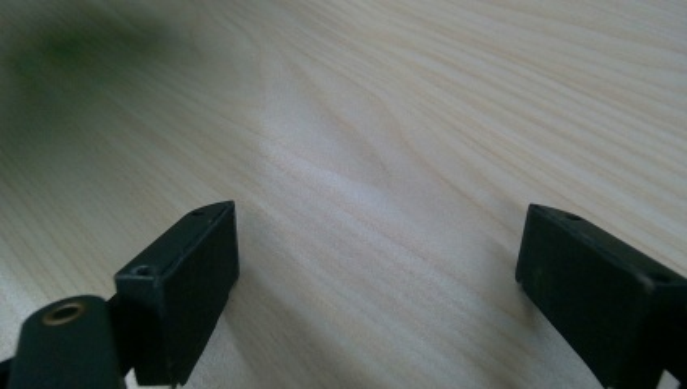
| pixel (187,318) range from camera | 6.4 centimeters. |
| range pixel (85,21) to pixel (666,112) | 24.5 centimeters. |
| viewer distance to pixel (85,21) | 15.8 centimeters. |
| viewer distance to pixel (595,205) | 11.4 centimeters. |
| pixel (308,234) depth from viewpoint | 10.9 centimeters. |
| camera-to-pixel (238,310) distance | 9.7 centimeters. |
